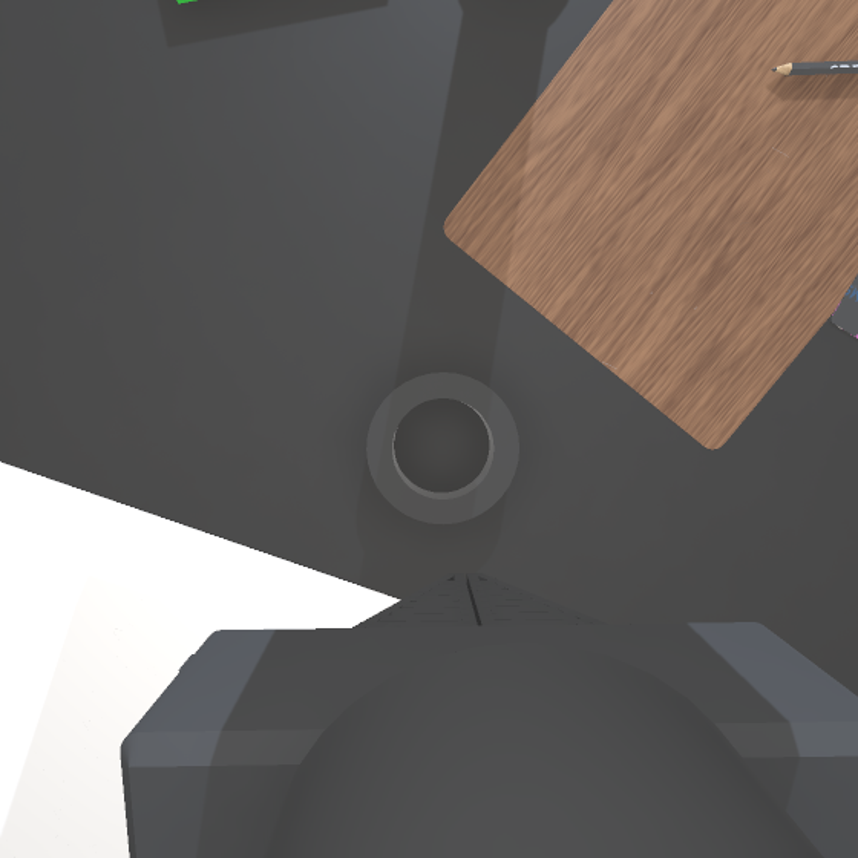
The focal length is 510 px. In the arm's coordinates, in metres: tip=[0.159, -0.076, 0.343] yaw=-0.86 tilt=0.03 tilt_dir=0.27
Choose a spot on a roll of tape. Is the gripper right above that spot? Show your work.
Roll of tape: pixel (454, 500)
Going straight down, the gripper lands at: (436, 456)
Offset right in the picture ~ 0.013 m
Offset up in the picture ~ -0.030 m
Picture right, in the arm's axes = (cos(yaw), sin(yaw)) = (cos(-0.86), sin(-0.86)) = (0.652, -0.758)
Picture up, in the arm's axes = (-sin(yaw), cos(yaw)) = (0.758, 0.652)
Move = offset right * picture right + offset up * picture up = 0.013 * (0.652, -0.758) + (-0.030) * (0.758, 0.652) = (-0.014, -0.029) m
Target = tip + move = (0.159, -0.076) + (-0.014, -0.029) = (0.145, -0.105) m
Distance to move = sqrt((-0.014)**2 + (-0.029)**2) = 0.032 m
Lined up (within 0.02 m)? 0.032 >= 0.02, so no
